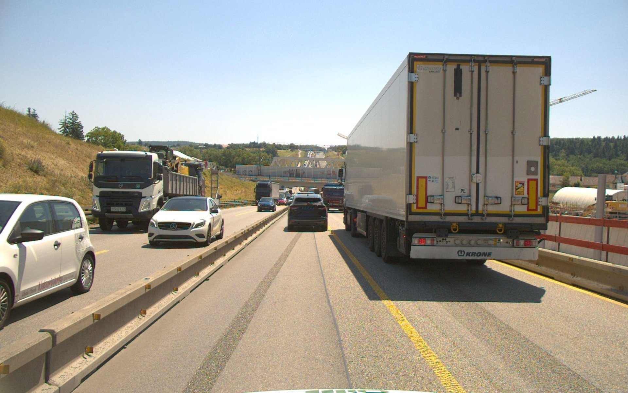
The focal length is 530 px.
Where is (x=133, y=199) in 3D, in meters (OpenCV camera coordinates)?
(-7.62, 0.23, 21.67)

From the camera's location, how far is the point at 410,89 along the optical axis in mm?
9377

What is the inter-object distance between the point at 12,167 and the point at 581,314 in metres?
32.1

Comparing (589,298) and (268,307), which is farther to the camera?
(589,298)

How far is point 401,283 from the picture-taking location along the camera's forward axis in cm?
936

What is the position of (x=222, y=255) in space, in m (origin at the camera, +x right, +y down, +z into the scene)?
(-2.11, 1.31, 11.59)

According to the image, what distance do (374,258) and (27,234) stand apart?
8.38 meters

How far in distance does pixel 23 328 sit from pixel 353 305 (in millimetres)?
4038

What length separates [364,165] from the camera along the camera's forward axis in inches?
653

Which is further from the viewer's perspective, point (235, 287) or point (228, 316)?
point (235, 287)

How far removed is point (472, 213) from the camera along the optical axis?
29.7 ft

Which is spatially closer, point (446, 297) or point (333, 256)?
point (446, 297)

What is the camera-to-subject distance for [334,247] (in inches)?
628

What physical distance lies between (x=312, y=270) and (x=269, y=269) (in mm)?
901

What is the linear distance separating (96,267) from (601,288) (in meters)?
8.27

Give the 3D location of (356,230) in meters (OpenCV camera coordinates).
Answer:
(1.40, 1.29, 19.64)

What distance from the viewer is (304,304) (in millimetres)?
7531

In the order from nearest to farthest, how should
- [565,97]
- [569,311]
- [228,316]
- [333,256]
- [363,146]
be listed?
[228,316] < [569,311] < [565,97] < [333,256] < [363,146]

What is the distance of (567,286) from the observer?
30.8 ft

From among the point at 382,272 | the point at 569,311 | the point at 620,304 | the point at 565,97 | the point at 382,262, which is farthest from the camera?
the point at 382,262

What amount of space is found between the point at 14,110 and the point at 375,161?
127 ft

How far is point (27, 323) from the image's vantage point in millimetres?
6173

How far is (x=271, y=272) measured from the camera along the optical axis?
34.3ft
